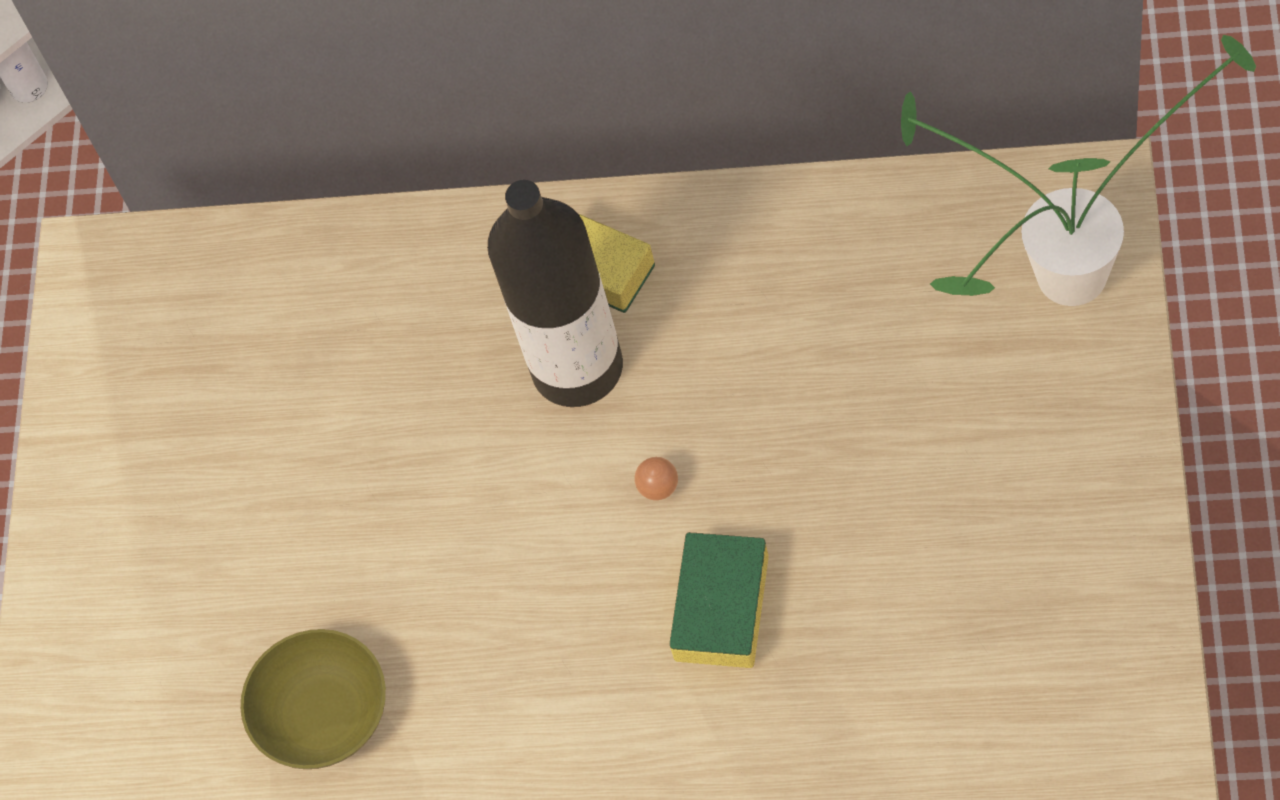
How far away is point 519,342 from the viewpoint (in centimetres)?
258.6

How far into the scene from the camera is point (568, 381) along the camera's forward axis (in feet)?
8.535

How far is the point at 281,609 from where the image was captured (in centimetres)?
259.3

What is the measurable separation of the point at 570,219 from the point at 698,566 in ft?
1.087

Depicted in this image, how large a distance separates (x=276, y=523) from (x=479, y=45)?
56.2cm

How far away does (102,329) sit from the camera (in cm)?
275.3

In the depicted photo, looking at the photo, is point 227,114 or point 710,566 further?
point 227,114

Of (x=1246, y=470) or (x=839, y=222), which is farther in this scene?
(x=1246, y=470)

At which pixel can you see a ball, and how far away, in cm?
(656, 478), 256.2 cm

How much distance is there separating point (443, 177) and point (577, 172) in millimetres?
147

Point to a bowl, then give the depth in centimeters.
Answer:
(313, 699), 254.4 centimeters

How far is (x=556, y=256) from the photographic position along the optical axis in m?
2.431

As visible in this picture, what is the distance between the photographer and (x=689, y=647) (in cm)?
248.5

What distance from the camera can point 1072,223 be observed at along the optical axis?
2.555 m

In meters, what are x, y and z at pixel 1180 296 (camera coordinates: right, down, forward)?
(0.667, -0.128, 3.508)

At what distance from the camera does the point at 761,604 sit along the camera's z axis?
8.287ft

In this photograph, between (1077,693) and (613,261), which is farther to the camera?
(613,261)

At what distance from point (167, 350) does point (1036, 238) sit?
83.5 centimetres

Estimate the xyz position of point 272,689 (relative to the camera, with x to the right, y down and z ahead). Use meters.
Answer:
(-0.329, 0.259, 2.543)
